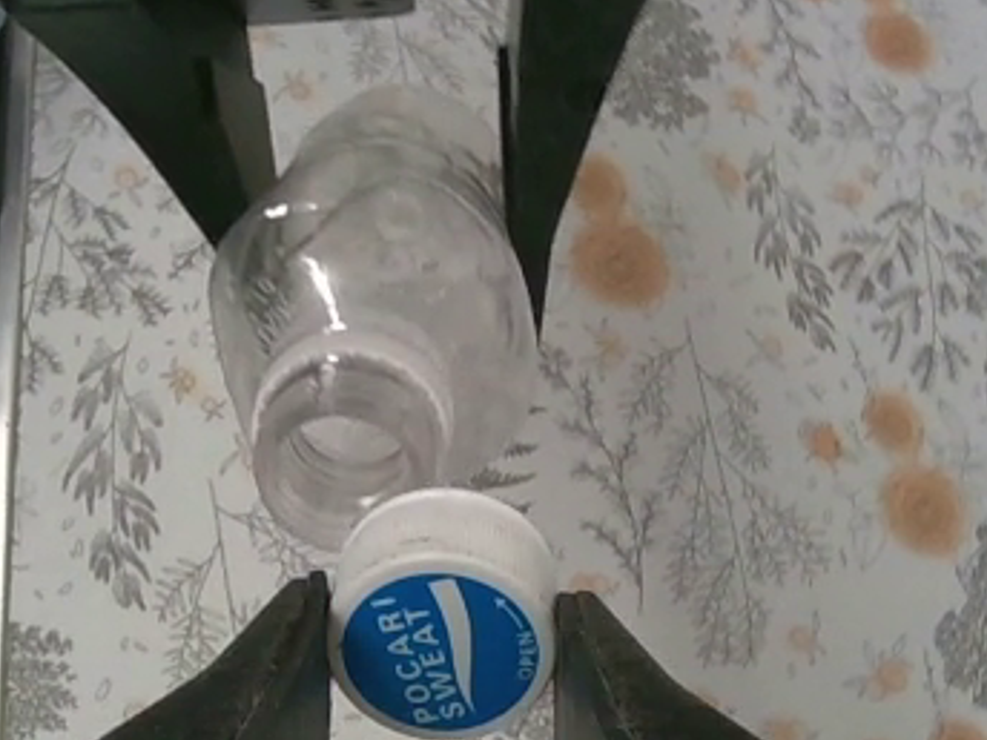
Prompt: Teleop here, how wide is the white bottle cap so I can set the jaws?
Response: 0.027m

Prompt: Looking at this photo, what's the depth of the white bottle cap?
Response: 0.138m

